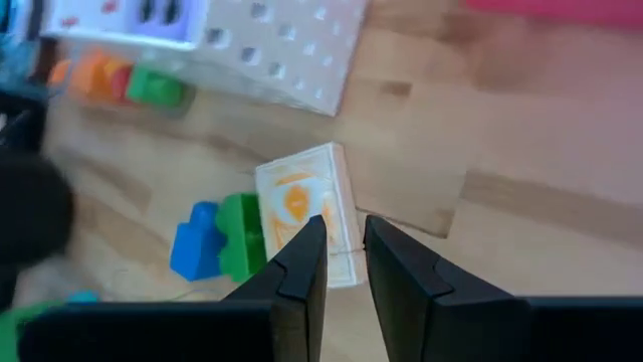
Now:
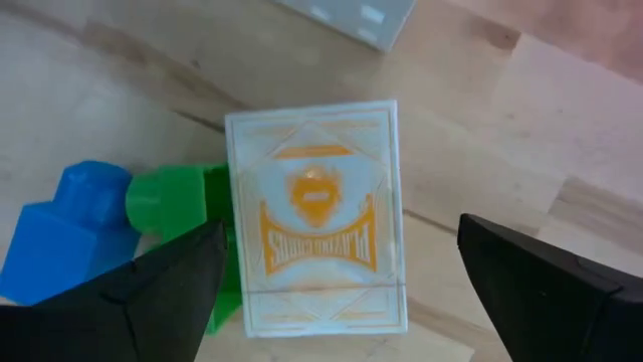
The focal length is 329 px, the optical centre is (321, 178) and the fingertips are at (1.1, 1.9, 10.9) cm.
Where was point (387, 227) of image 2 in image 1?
[336, 217]
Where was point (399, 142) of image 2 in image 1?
[335, 166]
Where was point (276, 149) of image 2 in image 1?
[276, 180]
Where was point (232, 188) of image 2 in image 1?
[259, 205]
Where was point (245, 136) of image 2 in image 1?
[263, 176]
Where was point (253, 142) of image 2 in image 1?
[266, 178]
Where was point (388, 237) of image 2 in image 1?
[337, 223]
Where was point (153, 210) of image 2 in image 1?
[224, 220]
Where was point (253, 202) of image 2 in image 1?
[269, 211]
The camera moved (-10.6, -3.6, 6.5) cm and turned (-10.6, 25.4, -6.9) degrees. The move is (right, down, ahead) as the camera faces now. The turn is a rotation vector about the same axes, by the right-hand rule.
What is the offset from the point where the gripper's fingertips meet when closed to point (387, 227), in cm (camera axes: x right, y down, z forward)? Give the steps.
In image 1: (336, 217)
Lens distortion: small
Corrected for the turn = (336, 217) rotated by (10.6, -25.4, 6.9) degrees = (182, 148)
Parallax in x = 182 − 387 = -205 px
Pixels from centre = 182 − 321 = -139 px
Depth = (focal length × move right − pixels from centre × move ahead) ÷ parallax = (329 × (-10.6) − (-139) × 6.5) ÷ (-205) = (-3487.4 − (-903.5)) ÷ (-205) = -2583.9 ÷ (-205) = 12.6 cm
Right of the camera = (x − centre x) × depth ÷ focal length = (387 − 321) × 12.6 ÷ 329 = 2.5 cm
Down from the camera = (y − centre y) × depth ÷ focal length = (227 − 178) × 12.6 ÷ 329 = 1.9 cm
Offset = (right, down, depth) − fingertips = (2.5, 1.9, 12.6) − (1.1, 1.9, 10.9) = (1.4, 0.0, 1.7) cm
Would closing now pinch that exact spot? no
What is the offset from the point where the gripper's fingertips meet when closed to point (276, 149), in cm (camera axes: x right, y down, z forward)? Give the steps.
In image 1: (276, 180)
Lens distortion: small
Corrected for the turn = (276, 180) rotated by (10.6, -25.4, 6.9) degrees = (107, 95)
Parallax in x = 107 − 276 = -169 px
Pixels from centre = 107 − 321 = -214 px
Depth = (focal length × move right − pixels from centre × move ahead) ÷ parallax = (329 × (-10.6) − (-214) × 6.5) ÷ (-169) = (-3487.4 − (-1391)) ÷ (-169) = -2096.4 ÷ (-169) = 12.4 cm
Right of the camera = (x − centre x) × depth ÷ focal length = (276 − 321) × 12.4 ÷ 329 = -1.7 cm
Down from the camera = (y − centre y) × depth ÷ focal length = (149 − 178) × 12.4 ÷ 329 = -1.1 cm
Offset = (right, down, depth) − fingertips = (-1.7, -1.1, 12.4) − (1.1, 1.9, 10.9) = (-2.8, -3.0, 1.5) cm
Would closing now pinch that exact spot? no
